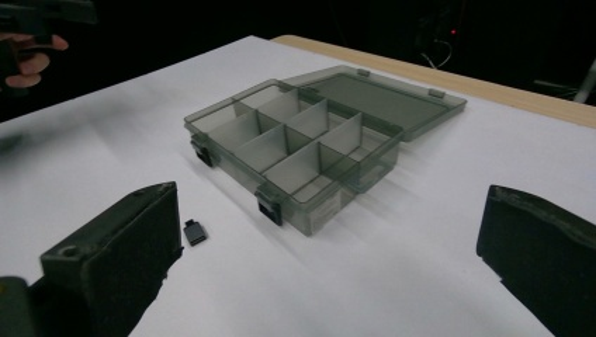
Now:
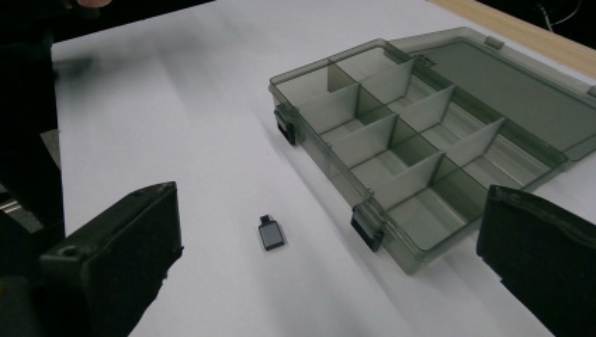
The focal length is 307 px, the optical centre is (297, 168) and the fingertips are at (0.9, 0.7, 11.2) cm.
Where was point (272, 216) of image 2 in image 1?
[195, 219]
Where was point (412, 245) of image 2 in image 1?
[296, 202]
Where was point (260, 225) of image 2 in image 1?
[185, 227]
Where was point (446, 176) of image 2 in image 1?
[334, 164]
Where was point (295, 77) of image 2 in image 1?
[206, 115]
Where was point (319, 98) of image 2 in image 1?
[225, 125]
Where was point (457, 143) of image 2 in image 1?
[327, 134]
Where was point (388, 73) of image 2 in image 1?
[279, 100]
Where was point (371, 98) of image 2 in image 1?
[268, 120]
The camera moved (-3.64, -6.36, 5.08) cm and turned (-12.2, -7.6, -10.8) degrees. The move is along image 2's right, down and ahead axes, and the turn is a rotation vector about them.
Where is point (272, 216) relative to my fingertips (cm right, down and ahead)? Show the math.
Match in image 1: (195, 219)
Lens distortion: small
Without the rotation = (195, 219) rotated by (12.2, 7.6, 10.8) degrees = (238, 137)
Disparity in y = 137 - 216 = -79 px
Pixels from centre = 137 - 168 = -31 px
Depth = (focal length × move down - pixels from centre × move ahead) / disparity = (307 × (-6.36) - (-31) × 5.08) / (-79) = (-1952.52 - (-157.48)) / (-79) = -1795.04 / (-79) = 22.7 cm
Right of the camera = (x - centre x) × depth / focal length = (272 - 297) × 22.7 / 307 = -1.8 cm
Down from the camera = (y - centre y) × depth / focal length = (216 - 168) × 22.7 / 307 = 3.5 cm
From the fingertips = (right, down, depth) - fingertips = (-1.8, 3.5, 22.7) - (0.9, 0.7, 11.2) = (-2.7, 2.8, 11.5) cm
Between the fingers? no
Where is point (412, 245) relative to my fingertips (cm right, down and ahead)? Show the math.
Match in image 1: (296, 202)
Lens distortion: small
Without the rotation = (296, 202) rotated by (12.2, 7.6, 10.8) degrees = (337, 140)
Disparity in y = 140 - 245 = -105 px
Pixels from centre = 140 - 168 = -28 px
Depth = (focal length × move down - pixels from centre × move ahead) / disparity = (307 × (-6.36) - (-28) × 5.08) / (-105) = (-1952.52 - (-142.24)) / (-105) = -1810.28 / (-105) = 17.2 cm
Right of the camera = (x - centre x) × depth / focal length = (412 - 297) × 17.2 / 307 = 6.4 cm
Down from the camera = (y - centre y) × depth / focal length = (245 - 168) × 17.2 / 307 = 4.3 cm
From the fingertips = (right, down, depth) - fingertips = (6.4, 4.3, 17.2) - (0.9, 0.7, 11.2) = (5.5, 3.6, 6.0) cm
Between the fingers? no
